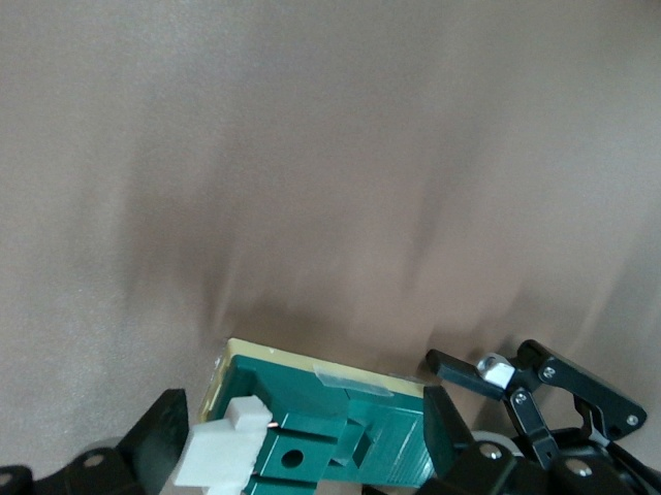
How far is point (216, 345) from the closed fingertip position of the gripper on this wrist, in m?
0.050

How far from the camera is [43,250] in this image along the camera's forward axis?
6.03 inches

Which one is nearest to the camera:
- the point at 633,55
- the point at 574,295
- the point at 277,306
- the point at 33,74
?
the point at 33,74

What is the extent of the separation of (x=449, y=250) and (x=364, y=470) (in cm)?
11.6

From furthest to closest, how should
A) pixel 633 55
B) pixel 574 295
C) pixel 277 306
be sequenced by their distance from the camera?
pixel 574 295, pixel 633 55, pixel 277 306

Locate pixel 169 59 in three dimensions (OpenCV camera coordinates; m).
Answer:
(-0.062, -0.072, 0.150)

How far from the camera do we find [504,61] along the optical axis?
0.191 m

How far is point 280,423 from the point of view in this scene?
0.149 meters

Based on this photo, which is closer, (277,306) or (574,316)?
(277,306)

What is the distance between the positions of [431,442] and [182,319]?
0.114m

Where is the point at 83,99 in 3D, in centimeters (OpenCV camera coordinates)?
(-9.1, -5.5, 14.5)

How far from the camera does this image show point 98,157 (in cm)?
15.1

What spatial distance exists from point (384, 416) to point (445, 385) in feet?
0.213

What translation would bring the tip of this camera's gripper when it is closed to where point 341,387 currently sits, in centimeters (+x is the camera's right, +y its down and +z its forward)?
(1.5, 0.3, 1.8)

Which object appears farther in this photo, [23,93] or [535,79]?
[535,79]

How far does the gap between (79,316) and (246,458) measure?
3.53 inches

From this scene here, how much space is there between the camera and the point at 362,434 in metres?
0.180

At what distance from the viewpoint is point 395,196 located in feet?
0.630

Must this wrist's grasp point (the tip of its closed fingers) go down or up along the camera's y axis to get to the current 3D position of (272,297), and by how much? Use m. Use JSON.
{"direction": "up", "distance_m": 0.037}

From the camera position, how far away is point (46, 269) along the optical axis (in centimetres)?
15.5

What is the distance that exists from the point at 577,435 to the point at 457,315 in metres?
0.088

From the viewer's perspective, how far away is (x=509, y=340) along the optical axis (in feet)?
0.785

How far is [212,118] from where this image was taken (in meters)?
0.159

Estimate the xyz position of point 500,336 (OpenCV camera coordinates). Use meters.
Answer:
(0.099, 0.052, 0.236)

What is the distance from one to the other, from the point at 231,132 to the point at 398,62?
0.079 metres

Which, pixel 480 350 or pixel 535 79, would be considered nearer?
pixel 535 79

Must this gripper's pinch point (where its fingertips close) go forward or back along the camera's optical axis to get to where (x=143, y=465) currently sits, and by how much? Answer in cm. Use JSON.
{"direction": "back", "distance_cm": 4.9}
